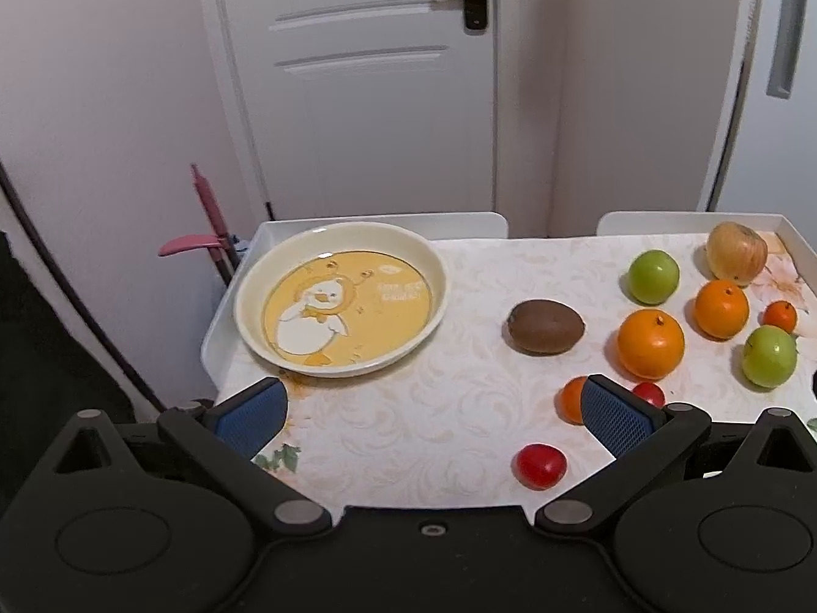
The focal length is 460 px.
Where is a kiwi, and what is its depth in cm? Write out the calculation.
Pixel: (544, 327)
Edges: (505, 327), (585, 327)
Size in the image = 585 - 505 = 80 px
Actual size: about 6.8 cm
Distance = focal length * actual size / size in the image = 460 * 6.8 / 80 = 39.1 cm
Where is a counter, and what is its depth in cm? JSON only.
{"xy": [440, 421], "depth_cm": 33.7}
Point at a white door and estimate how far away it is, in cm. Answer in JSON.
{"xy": [367, 37], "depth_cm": 111.8}
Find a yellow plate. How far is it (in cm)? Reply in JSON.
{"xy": [433, 274], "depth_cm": 43.7}
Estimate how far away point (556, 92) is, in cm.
121.7
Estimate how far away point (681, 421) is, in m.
0.086
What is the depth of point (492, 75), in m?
1.189
